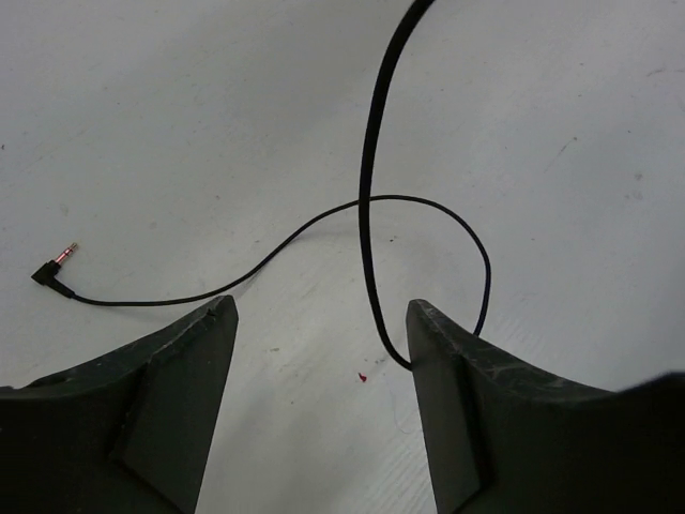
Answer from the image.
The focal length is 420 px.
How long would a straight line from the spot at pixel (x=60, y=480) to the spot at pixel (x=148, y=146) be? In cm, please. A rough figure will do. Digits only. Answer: 24
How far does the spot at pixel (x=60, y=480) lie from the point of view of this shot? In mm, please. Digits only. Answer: 62
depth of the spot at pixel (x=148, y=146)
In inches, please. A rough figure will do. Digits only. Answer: 10
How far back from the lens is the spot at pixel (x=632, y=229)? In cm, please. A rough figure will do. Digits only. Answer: 27
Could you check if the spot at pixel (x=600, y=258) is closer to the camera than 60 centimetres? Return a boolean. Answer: True
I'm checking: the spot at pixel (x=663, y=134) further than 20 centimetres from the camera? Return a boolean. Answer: True
